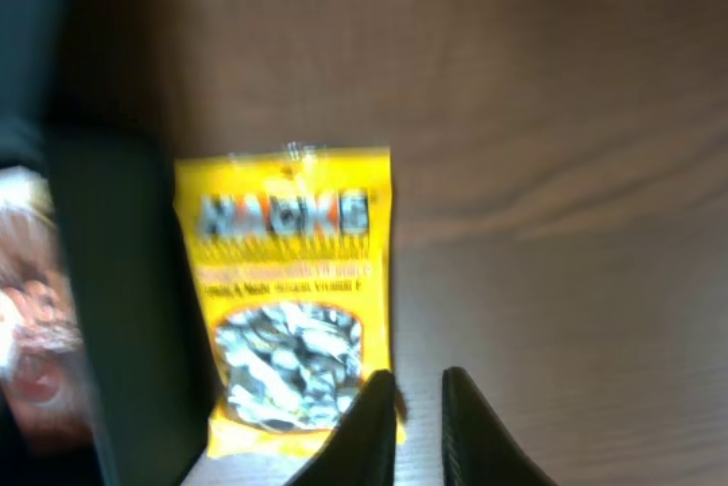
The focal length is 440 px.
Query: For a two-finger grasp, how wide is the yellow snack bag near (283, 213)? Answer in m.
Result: 0.10 m
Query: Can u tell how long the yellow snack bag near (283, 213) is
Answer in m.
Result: 0.17 m
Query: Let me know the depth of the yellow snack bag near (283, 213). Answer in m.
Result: 0.23 m
